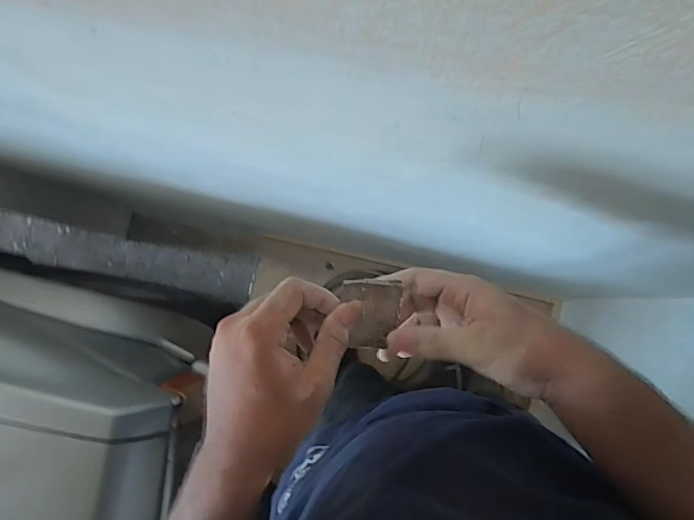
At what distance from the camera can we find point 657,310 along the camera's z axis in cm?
82.1

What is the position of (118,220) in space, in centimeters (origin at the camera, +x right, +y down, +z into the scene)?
(-100.2, -16.9, 189.5)

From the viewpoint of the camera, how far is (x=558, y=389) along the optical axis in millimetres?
310

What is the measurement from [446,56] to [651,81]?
0.307ft

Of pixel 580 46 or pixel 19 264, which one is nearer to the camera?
pixel 580 46

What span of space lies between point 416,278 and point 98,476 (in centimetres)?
72.3

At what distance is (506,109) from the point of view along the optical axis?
0.858 ft

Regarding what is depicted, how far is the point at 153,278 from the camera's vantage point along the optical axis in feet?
6.236

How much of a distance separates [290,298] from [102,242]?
6.284 feet

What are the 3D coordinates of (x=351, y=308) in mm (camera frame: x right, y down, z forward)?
(3, 36, 315)

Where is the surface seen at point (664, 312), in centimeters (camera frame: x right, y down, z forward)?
(58.3, 9.8, 80.2)

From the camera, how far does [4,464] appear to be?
72.1 centimetres

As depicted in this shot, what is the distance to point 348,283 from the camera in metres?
0.314

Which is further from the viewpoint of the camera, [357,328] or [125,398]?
[125,398]

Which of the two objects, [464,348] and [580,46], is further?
[464,348]

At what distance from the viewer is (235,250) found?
6.100 feet

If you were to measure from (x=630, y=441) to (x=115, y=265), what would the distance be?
2023 mm

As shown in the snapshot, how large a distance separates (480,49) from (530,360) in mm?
198

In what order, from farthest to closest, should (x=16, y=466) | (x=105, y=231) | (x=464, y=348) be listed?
(x=105, y=231) → (x=16, y=466) → (x=464, y=348)

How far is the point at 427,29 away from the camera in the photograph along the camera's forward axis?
20.5 centimetres

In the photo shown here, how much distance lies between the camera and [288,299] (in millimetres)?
286

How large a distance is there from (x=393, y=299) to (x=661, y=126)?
0.626 ft

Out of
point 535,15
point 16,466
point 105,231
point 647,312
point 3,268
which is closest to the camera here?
point 535,15
